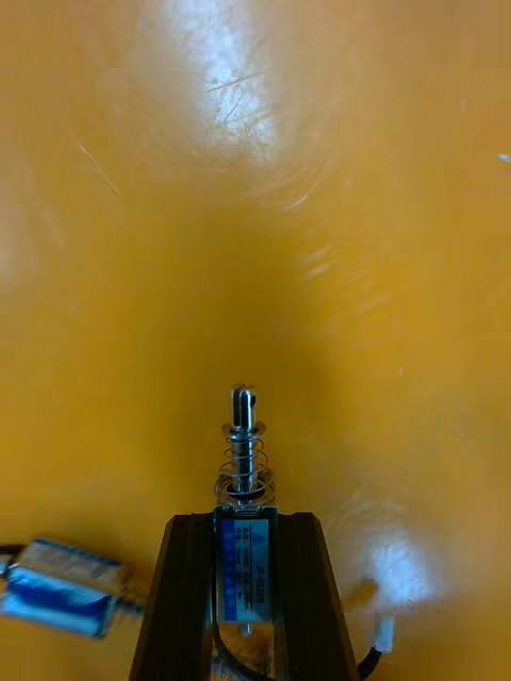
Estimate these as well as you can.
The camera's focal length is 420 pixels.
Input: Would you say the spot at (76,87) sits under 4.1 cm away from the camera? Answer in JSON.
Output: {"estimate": false}
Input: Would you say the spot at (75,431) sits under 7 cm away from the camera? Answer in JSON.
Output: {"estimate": false}
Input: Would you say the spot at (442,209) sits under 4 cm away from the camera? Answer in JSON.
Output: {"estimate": false}
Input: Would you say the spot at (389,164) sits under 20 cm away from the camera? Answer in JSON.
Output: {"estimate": true}
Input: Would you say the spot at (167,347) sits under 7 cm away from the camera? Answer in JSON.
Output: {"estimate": false}
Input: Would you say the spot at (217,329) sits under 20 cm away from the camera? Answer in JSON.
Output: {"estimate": true}
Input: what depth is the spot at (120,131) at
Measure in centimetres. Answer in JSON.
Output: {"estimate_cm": 9.5}
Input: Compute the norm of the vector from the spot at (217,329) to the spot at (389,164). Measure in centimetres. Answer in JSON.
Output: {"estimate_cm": 5.6}
